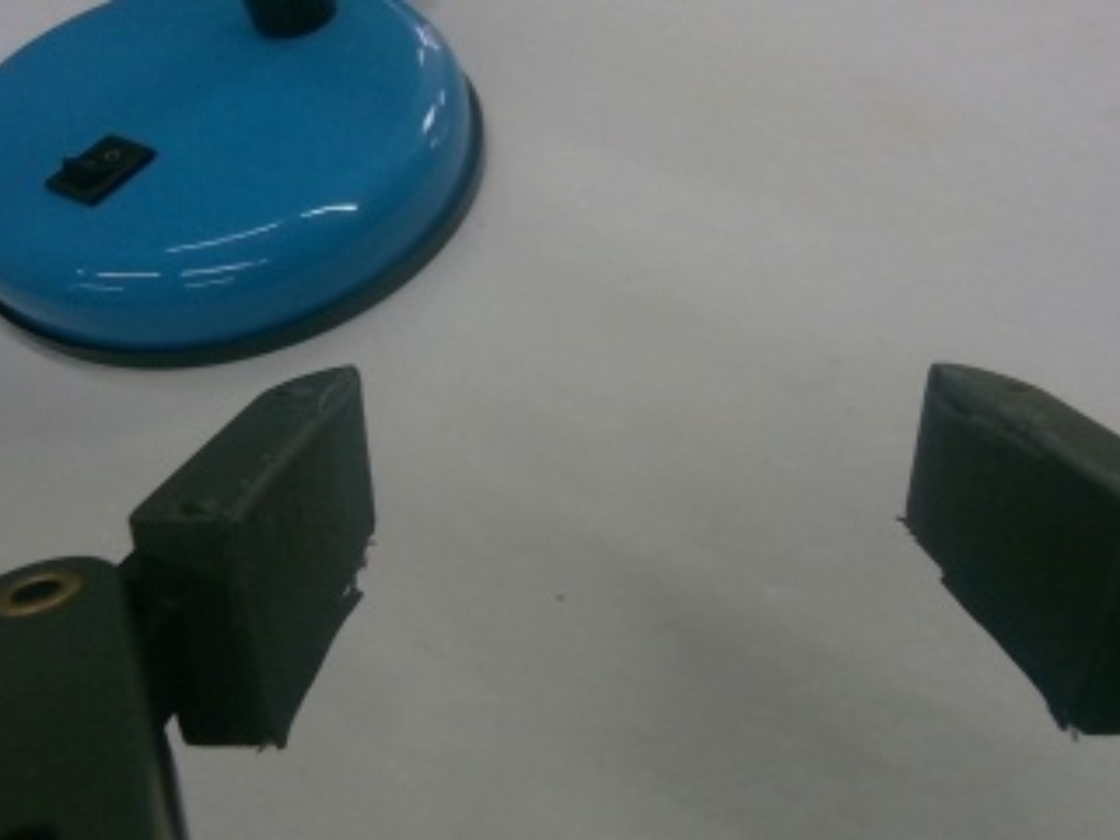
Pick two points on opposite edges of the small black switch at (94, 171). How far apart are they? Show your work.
True span ~ 2.1 cm
Edges: (60, 194), (136, 144)
Apparent span = sqrt((136 - 60)**2 + (194 - 144)**2) = 91 px
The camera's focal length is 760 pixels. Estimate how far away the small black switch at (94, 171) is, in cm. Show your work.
Depth = focal length * true span / apparent span = 760 * 2.1 / 91 = 17.5 cm
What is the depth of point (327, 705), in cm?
13.8
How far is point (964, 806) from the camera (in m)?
0.125
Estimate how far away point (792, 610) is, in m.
0.143
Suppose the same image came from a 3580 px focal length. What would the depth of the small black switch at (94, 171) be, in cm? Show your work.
Depth = focal length * true span / apparent span = 3580 * 2.1 / 91 = 82.6 cm
